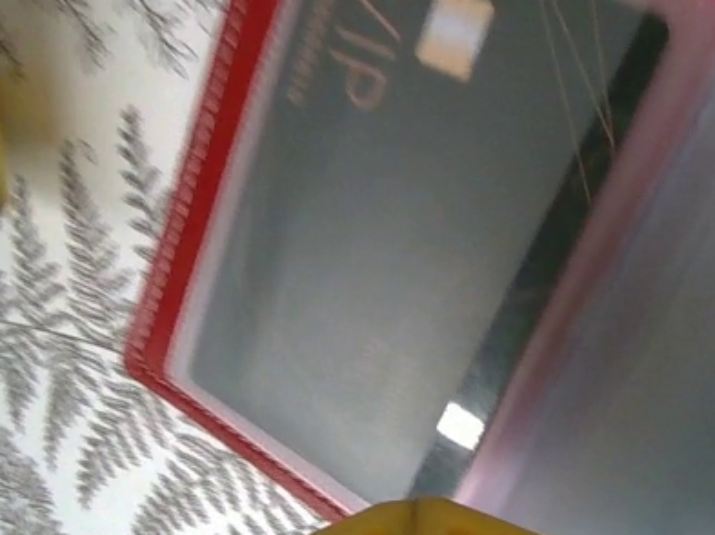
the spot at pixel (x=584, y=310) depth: 10 centimetres
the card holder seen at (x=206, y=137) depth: 13 centimetres
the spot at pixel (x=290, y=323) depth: 13 centimetres
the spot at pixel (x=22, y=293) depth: 17 centimetres
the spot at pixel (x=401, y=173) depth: 11 centimetres
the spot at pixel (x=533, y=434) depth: 11 centimetres
